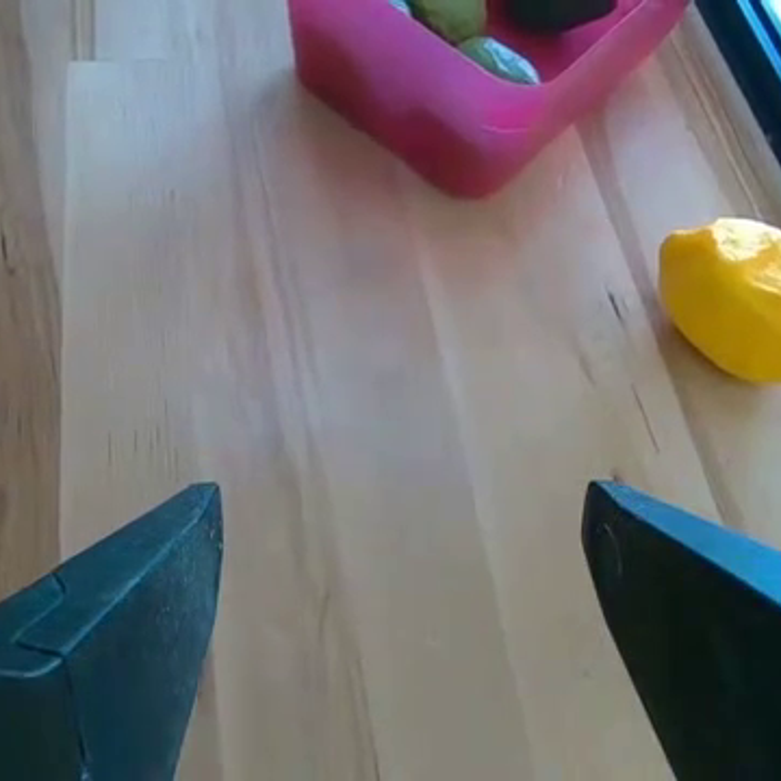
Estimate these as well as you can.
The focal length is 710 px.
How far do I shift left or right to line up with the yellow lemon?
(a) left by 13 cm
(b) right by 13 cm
b

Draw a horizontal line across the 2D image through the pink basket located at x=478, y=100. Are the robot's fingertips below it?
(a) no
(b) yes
b

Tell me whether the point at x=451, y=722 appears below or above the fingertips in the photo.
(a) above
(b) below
b

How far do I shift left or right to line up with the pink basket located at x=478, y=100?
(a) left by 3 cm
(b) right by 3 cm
b

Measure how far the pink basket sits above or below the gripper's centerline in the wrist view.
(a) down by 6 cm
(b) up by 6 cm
b

